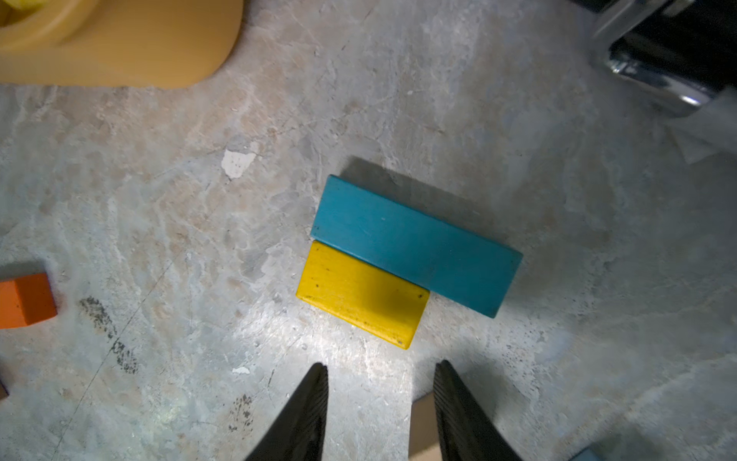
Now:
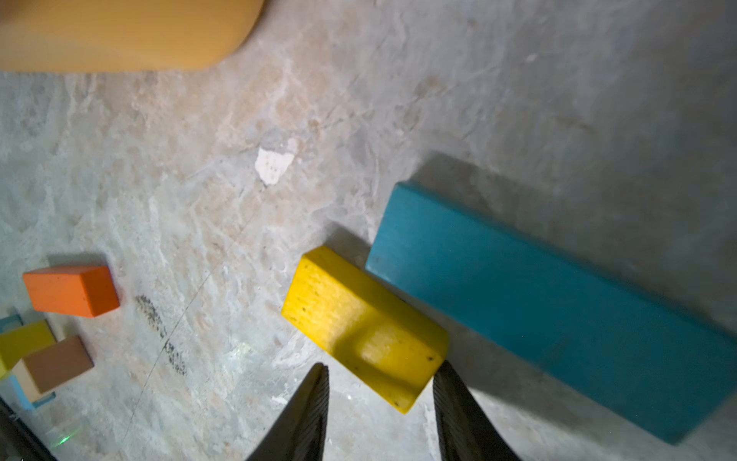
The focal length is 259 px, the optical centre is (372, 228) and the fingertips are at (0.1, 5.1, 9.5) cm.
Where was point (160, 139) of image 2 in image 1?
[126, 144]
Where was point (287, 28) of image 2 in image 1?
[251, 64]
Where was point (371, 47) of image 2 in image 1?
[313, 81]
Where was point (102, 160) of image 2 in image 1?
[53, 166]
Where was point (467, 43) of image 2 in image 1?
[373, 82]
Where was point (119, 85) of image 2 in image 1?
[84, 98]
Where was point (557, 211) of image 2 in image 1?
[433, 182]
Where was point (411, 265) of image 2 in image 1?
[341, 230]
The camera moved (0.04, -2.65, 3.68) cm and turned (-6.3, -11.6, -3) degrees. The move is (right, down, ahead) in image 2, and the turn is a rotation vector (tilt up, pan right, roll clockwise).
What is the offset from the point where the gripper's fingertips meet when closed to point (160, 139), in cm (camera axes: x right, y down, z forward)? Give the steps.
Same point in image 1: (126, 144)
Lens distortion: small
Without the rotation = (126, 144) rotated by (6.3, 11.6, 3) degrees = (208, 116)
Disparity in x = 208 - 160 = 48 px
Pixels from centre = 208 - 372 = -164 px
Depth = (focal length * move right - pixels from centre * move ahead) / disparity = (259 * 0.04 - (-164) * 3.68) / 48 = (10.36 - (-603.52)) / 48 = 613.88 / 48 = 12.8 cm
Right of the camera: about -10.5 cm
Down from the camera: about -4.1 cm
Offset = (right, down, depth) - fingertips = (-10.5, -4.1, 12.8) - (0.1, 5.1, 9.5) = (-10.6, -9.2, 3.3) cm
Between the fingers? no
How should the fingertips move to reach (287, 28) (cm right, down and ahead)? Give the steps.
Same point in image 1: (251, 64)
Lens distortion: small
Without the rotation = (251, 64) rotated by (6.3, 11.6, 3) degrees = (313, 29)
Disparity in x = 313 - 287 = 26 px
Pixels from centre = 313 - 372 = -59 px
Depth = (focal length * move right - pixels from centre * move ahead) / disparity = (259 * 0.04 - (-59) * 3.68) / 26 = (10.36 - (-217.12)) / 26 = 227.48 / 26 = 8.7 cm
Right of the camera: about -2.9 cm
Down from the camera: about -6.3 cm
Offset = (right, down, depth) - fingertips = (-2.9, -6.3, 8.7) - (0.1, 5.1, 9.5) = (-3.0, -11.4, -0.8) cm
Between the fingers? no
